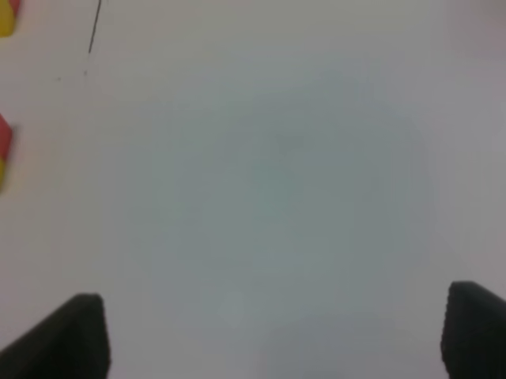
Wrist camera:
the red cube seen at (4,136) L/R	Left
